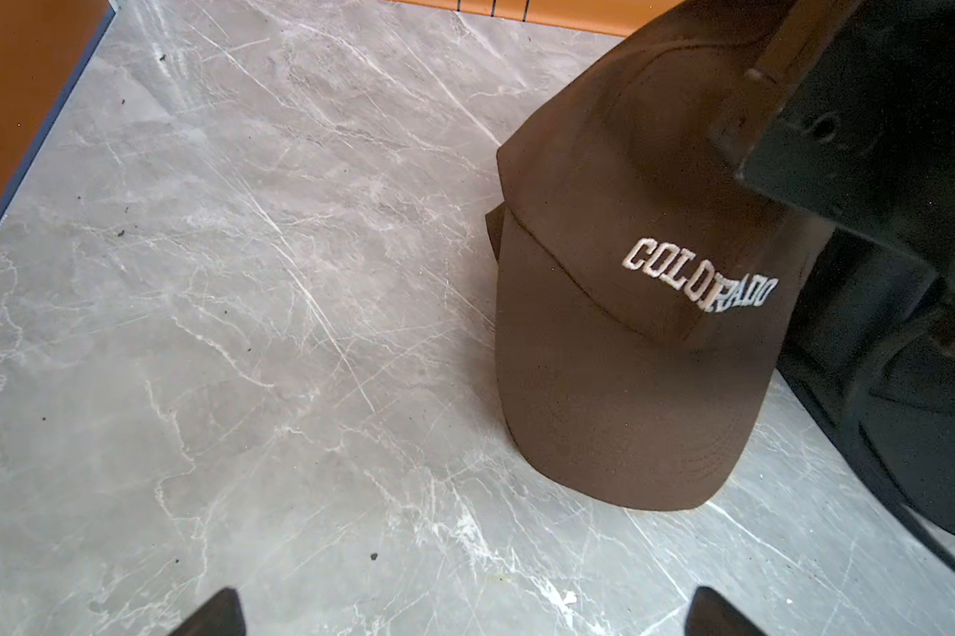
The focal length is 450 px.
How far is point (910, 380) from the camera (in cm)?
28.3
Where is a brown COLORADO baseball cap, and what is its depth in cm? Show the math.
Location: (653, 265)
Edges: (648, 24), (674, 509)
Size in the image = √((674 - 648)² + (509 - 24)²) = 486 px
True size ≈ 23.3 cm
Distance = focal length × true size / size in the image = 450 × 23.3 / 486 = 21.6 cm
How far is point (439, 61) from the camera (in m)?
0.43
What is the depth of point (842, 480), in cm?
31.1
